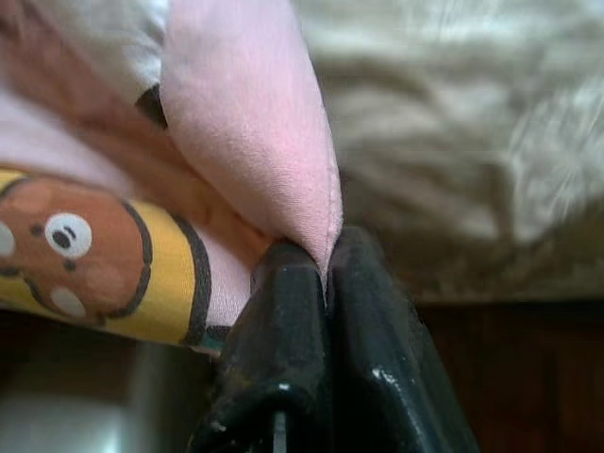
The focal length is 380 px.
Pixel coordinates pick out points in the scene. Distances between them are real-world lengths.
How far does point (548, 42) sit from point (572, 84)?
0.028 meters

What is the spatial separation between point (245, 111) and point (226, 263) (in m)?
0.042

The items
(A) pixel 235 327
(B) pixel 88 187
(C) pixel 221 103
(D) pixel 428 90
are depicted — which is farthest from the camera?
(D) pixel 428 90

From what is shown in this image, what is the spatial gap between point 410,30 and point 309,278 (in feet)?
0.656

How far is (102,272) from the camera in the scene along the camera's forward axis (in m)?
0.102

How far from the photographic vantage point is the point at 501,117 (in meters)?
0.219

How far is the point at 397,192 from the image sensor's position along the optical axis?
0.748 feet

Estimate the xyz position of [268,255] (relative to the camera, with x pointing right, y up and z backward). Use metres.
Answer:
(-0.006, -0.007, -0.077)

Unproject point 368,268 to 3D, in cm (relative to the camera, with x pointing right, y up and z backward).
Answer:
(1.3, -0.9, -7.0)

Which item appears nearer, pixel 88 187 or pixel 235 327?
pixel 235 327

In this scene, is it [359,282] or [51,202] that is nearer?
[359,282]

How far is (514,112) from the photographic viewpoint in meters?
0.219

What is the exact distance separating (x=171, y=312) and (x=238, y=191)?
0.127 feet

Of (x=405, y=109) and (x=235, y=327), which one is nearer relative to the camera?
(x=235, y=327)

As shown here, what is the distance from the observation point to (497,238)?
24.3cm

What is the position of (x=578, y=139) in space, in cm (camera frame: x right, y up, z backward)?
(16.4, 4.8, -21.7)

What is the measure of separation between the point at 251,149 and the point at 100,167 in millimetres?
65

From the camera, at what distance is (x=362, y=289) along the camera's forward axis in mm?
65

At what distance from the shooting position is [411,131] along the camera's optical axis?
0.218 meters

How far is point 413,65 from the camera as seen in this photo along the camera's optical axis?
8.46 inches

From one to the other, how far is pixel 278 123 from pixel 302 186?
1.7cm

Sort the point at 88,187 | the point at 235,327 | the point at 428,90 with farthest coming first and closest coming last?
1. the point at 428,90
2. the point at 88,187
3. the point at 235,327

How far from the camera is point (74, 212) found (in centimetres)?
10.6
